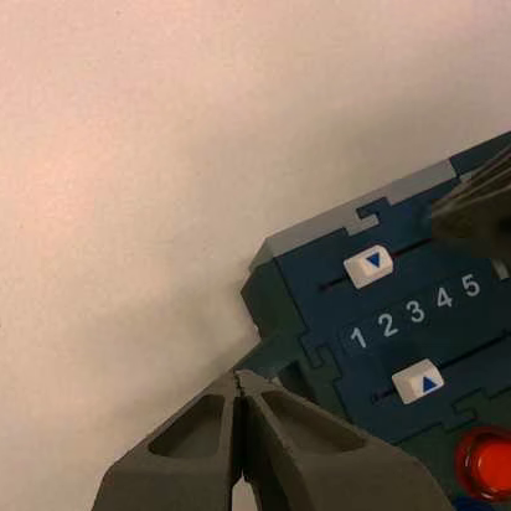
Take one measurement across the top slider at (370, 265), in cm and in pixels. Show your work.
Actual span ≈ 1.9 cm
Edges: (349, 276), (390, 255)
Span in the image = sqrt((390 - 349)^2 + (276 - 255)^2) = 46 px
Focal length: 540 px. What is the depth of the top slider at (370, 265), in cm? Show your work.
Depth = focal length * actual span / span in the image = 540 * 1.9 / 46 = 22.3 cm
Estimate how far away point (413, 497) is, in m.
0.075
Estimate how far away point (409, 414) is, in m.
0.240
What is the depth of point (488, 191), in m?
0.200
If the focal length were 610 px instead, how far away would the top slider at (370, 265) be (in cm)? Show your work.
Depth = focal length * actual span / span in the image = 610 * 1.9 / 46 = 25.2 cm
